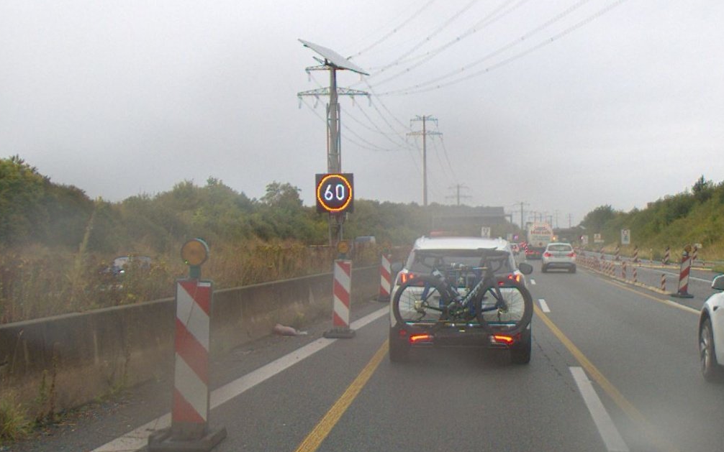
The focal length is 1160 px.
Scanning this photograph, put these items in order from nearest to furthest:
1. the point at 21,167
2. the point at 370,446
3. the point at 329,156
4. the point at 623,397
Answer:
the point at 370,446, the point at 623,397, the point at 329,156, the point at 21,167

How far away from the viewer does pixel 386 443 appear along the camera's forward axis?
29.3 ft

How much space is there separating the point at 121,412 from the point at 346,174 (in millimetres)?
24368

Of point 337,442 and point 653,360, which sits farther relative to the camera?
point 653,360

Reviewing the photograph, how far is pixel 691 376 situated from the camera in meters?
13.3

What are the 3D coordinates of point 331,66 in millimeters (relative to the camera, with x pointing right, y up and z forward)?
(-898, 4546, 34907)

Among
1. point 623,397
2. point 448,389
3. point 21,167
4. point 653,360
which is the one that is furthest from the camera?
point 21,167

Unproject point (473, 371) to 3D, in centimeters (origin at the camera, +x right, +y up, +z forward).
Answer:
(130, -161, 1342)

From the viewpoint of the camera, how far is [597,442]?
8863 mm

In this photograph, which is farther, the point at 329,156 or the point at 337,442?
the point at 329,156

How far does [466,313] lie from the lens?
43.9 feet

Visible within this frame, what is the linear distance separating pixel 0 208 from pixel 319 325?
56.8m

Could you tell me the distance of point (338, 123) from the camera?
35344 millimetres

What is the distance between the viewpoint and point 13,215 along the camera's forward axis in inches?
2935

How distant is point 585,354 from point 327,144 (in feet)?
65.6

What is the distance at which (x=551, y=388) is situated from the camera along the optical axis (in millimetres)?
12440

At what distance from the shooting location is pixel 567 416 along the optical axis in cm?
1005

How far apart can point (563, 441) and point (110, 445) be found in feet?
11.2

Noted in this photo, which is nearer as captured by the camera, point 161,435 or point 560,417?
point 161,435

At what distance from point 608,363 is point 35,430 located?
7.86 metres

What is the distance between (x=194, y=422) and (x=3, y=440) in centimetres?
139

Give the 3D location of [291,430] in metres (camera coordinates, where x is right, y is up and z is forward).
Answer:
(-0.56, -1.57, 9.43)

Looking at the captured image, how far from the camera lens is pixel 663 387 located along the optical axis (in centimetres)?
1222
